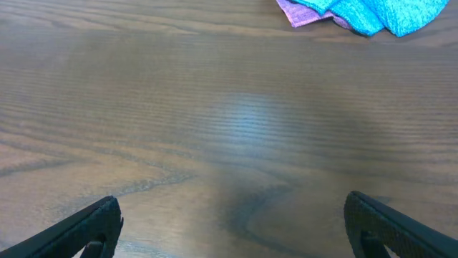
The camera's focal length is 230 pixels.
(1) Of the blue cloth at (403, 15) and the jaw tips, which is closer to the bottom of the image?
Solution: The jaw tips.
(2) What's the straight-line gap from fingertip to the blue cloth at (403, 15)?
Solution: 29.9 cm.
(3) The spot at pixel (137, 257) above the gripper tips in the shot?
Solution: No.
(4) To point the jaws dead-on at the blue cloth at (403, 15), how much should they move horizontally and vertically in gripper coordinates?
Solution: Right by 19.4 cm; up by 7.9 cm.
